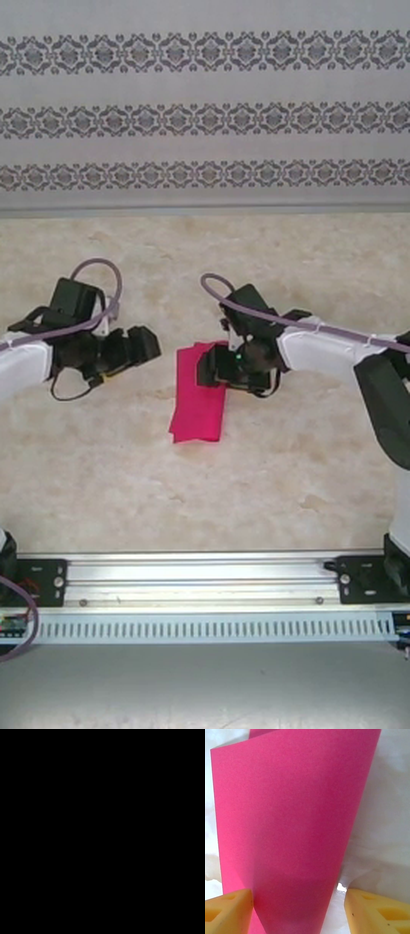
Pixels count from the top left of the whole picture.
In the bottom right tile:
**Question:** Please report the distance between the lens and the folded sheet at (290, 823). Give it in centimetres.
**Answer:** I'd say 9 cm.

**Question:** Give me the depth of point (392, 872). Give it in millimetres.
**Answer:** Roughly 81 mm from the viewpoint.

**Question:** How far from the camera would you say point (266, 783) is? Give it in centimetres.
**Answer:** Roughly 9 cm from the viewpoint.

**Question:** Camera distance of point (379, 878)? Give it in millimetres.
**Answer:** Approximately 84 mm.

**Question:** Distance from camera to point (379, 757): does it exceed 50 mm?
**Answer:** yes

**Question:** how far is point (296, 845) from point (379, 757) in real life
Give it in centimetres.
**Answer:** It comes to 6 cm.

